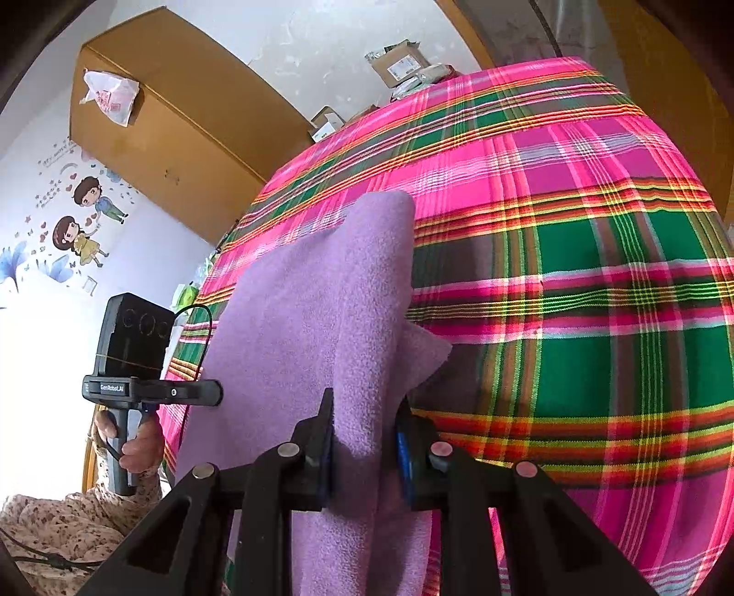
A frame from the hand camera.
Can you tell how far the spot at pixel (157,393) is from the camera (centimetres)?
Depth: 15.7 centimetres.

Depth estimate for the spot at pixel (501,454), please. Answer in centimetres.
The camera is 10.7 centimetres from the spot at pixel (501,454).

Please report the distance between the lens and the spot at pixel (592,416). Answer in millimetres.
That's 87 millimetres.

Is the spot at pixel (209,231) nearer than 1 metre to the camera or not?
No

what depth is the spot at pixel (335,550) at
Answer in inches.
About 2.9 inches from the camera.

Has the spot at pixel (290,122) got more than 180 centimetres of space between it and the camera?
No

